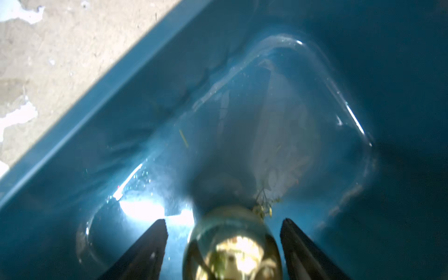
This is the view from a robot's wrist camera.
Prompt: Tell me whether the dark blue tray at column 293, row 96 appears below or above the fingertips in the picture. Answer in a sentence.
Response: The dark blue tray at column 293, row 96 appears above the fingertips in the picture.

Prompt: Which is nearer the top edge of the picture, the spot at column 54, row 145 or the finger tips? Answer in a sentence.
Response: The spot at column 54, row 145 is nearer the top of the picture than the finger tips.

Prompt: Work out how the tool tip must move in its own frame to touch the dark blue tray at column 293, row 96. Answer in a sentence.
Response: Go 51 mm right, 62 mm up and 56 mm forward.

